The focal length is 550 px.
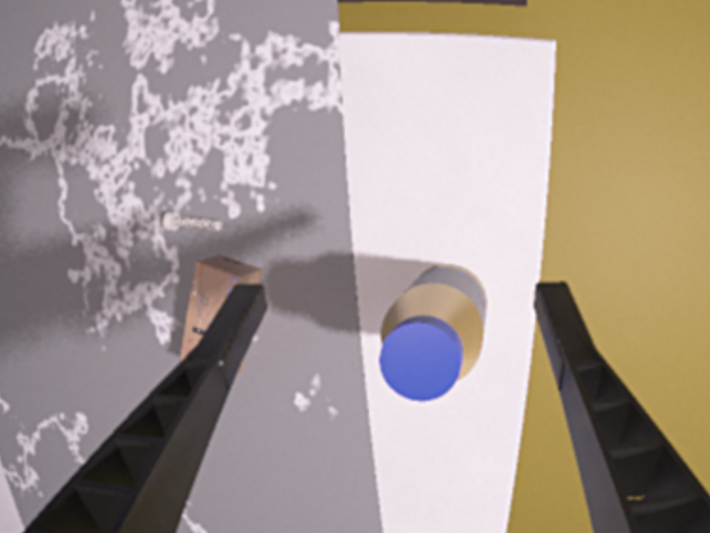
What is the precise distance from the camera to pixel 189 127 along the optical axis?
0.323 meters

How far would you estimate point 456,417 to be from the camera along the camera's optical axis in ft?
1.001

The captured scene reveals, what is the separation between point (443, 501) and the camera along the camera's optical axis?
1.034ft

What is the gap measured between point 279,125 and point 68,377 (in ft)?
0.836

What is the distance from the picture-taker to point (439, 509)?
1.038 ft

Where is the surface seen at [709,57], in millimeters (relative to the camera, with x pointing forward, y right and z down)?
(985, 785, -480)

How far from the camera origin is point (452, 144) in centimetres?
28.5

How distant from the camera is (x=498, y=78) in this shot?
0.273 meters

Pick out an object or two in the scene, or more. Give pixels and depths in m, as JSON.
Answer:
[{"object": "bolt", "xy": [177, 221], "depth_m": 0.325}, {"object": "bottle", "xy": [432, 330], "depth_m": 0.190}]

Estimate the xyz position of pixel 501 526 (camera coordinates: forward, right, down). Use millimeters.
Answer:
(308, 88, 164)

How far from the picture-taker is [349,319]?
313mm

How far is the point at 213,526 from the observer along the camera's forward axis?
364 mm
